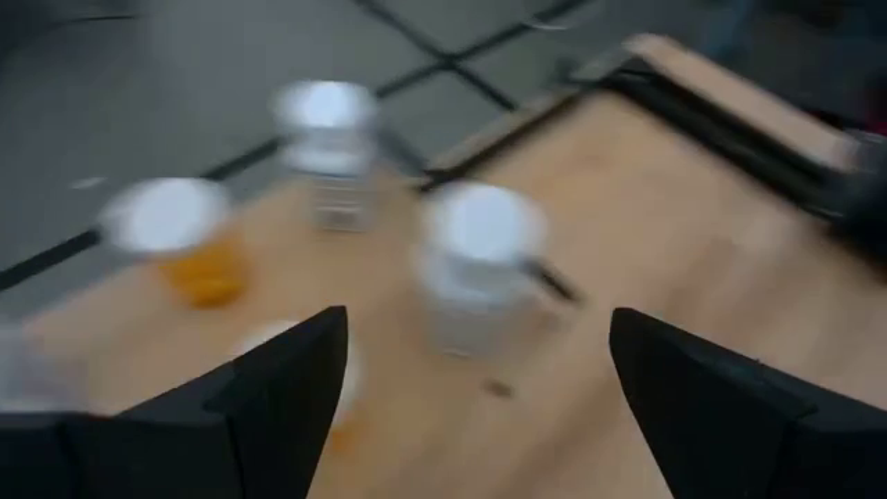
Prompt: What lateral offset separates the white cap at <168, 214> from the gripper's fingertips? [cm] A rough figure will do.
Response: left by 14cm

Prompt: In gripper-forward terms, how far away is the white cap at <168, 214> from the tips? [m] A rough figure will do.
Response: 0.11m

